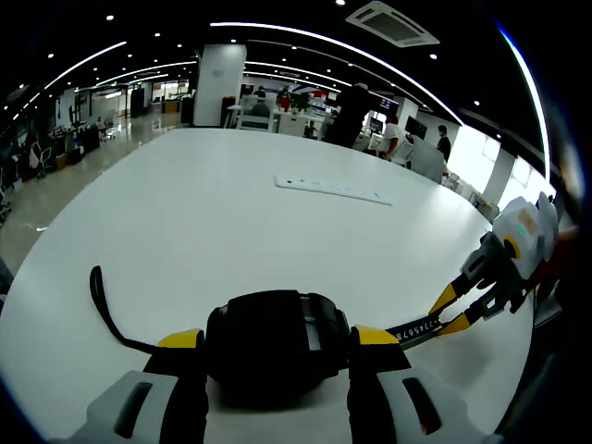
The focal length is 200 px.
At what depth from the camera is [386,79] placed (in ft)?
12.621

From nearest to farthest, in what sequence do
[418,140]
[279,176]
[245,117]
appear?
[279,176] < [418,140] < [245,117]

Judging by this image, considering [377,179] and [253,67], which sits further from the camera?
[253,67]

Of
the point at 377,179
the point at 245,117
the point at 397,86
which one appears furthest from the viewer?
the point at 397,86

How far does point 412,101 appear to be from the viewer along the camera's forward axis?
13.981 feet

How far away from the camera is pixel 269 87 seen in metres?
4.976

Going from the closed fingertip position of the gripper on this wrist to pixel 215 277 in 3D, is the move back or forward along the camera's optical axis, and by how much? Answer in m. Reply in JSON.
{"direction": "forward", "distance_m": 0.070}

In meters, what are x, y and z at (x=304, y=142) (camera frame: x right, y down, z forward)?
(0.083, -0.374, 0.744)

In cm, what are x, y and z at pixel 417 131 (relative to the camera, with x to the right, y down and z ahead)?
(281.3, -216.3, 303.7)

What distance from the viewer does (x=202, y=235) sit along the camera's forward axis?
22.7 cm

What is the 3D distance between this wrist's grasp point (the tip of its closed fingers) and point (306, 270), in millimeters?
105

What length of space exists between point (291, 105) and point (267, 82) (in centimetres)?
346.0

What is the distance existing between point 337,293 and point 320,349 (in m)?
0.135

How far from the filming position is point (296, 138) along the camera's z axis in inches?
31.29

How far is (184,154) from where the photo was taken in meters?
0.437

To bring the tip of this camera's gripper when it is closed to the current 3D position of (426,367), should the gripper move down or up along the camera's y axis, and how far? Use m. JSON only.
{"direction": "down", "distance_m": 0.084}

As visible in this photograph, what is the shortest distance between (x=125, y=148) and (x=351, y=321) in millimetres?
4245

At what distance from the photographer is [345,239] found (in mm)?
278

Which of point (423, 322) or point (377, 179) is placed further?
point (377, 179)

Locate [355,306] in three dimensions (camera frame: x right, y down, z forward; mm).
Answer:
(75, 77, 189)

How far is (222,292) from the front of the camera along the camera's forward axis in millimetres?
174

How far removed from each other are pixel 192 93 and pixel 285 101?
9.519 feet

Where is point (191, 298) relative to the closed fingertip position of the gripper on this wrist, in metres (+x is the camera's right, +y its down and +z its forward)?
(-0.089, 0.001, 0.046)

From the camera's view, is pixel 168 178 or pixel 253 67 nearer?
pixel 168 178

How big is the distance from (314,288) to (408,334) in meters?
0.120

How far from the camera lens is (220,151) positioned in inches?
19.06
